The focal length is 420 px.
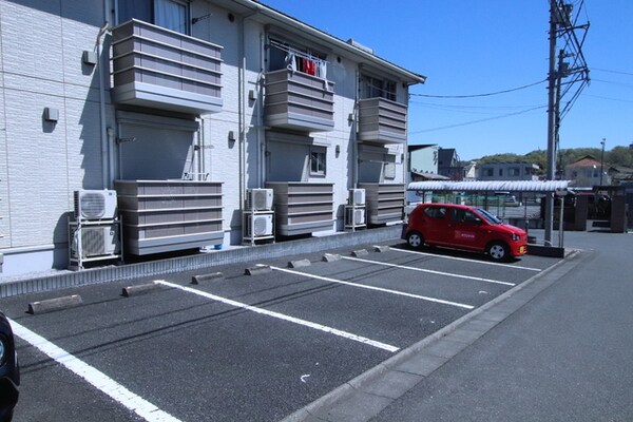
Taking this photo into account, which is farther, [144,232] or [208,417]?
[144,232]

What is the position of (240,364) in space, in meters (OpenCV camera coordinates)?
(-0.79, 1.58, 4.36)

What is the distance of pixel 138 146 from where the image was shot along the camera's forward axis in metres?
8.91

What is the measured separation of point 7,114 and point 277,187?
626 cm

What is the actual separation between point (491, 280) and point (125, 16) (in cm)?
962

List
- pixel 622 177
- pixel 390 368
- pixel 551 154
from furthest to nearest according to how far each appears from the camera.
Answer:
pixel 622 177 → pixel 551 154 → pixel 390 368

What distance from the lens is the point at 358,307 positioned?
672 cm

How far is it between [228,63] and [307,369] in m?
8.71

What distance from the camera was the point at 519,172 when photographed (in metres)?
64.0

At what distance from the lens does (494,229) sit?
12234mm

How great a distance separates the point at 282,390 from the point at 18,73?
6.92 metres

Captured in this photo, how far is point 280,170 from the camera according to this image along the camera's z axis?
1257 cm

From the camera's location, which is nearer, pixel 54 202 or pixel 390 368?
pixel 390 368

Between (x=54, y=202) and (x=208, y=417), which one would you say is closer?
(x=208, y=417)

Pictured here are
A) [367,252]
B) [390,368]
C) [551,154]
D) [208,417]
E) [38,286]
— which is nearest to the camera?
[208,417]

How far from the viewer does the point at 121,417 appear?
326 centimetres

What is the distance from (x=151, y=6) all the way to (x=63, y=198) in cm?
453

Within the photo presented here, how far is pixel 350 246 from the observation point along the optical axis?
528 inches

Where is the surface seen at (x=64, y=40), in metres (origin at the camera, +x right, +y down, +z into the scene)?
(-4.54, -3.08, 7.65)

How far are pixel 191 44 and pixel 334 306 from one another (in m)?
6.20

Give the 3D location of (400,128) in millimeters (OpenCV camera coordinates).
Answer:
(3280, -3239, 16562)

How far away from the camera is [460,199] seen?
2295cm

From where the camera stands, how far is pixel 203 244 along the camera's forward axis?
30.4 feet
